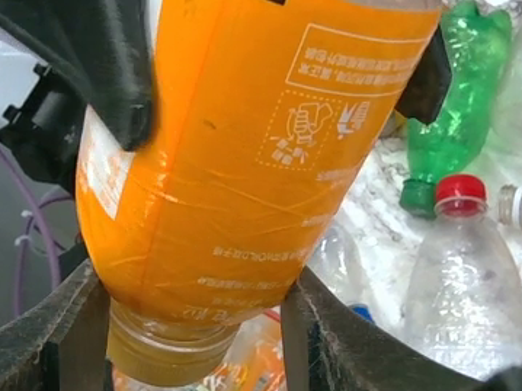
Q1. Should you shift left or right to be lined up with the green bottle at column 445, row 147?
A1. right

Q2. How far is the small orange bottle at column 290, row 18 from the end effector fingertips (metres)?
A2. 0.082m

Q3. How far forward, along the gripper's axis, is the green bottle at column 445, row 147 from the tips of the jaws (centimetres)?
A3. 19.9cm

